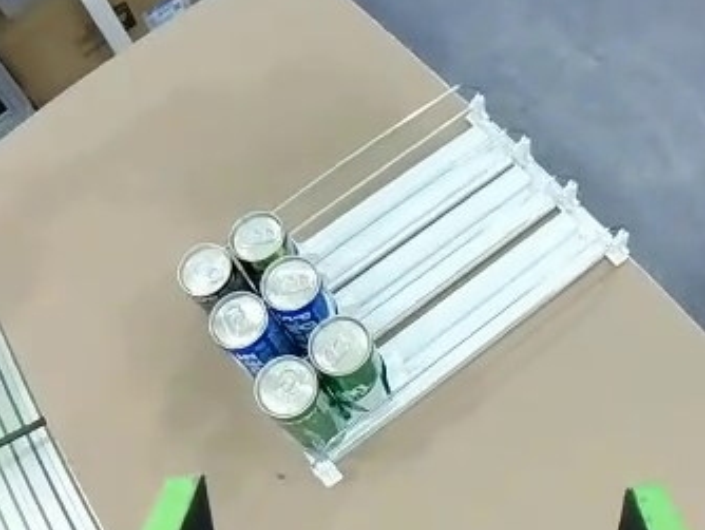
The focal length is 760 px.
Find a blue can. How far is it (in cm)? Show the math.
Location: (245, 330)
Endpoints: (223, 349), (270, 316)
Size in the image = √((270 − 223)² + (349 − 316)²) = 57 px
Physical size ≈ 4.8 cm
Depth = focal length × physical size / size in the image = 760 × 4.8 / 57 = 64.0 cm
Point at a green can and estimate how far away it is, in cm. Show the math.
Location: (345, 353)
Endpoints: (325, 380), (377, 348)
Size in the image = √((377 − 325)² + (380 − 348)²) = 61 px
Physical size ≈ 4.9 cm
Depth = focal length × physical size / size in the image = 760 × 4.9 / 61 = 61.0 cm
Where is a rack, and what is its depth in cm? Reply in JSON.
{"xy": [471, 237], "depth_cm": 78.4}
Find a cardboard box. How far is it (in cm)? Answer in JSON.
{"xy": [53, 45], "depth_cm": 193.8}
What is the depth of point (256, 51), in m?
0.94
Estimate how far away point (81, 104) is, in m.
0.95
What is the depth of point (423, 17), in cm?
209.6
